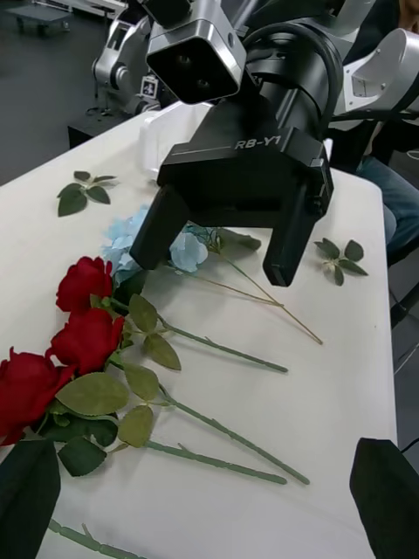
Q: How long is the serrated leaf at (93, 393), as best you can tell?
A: 0.070 m.
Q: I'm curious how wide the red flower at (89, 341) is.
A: 0.057 m.
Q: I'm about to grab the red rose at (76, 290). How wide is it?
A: 0.063 m.
